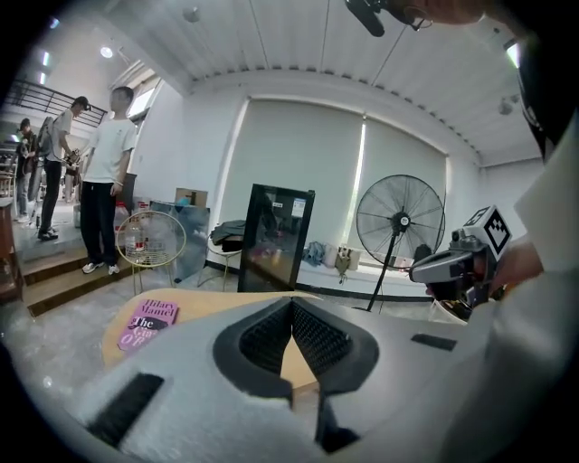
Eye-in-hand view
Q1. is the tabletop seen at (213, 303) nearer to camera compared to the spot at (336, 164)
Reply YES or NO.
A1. YES.

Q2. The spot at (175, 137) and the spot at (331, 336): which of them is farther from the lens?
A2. The spot at (175, 137).

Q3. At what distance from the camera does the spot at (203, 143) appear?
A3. 1.53 m.

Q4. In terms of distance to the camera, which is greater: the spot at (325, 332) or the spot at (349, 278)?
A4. The spot at (349, 278).

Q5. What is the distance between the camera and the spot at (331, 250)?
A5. 1.59 m.

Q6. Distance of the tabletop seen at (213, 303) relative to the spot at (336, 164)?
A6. 1.93 m.

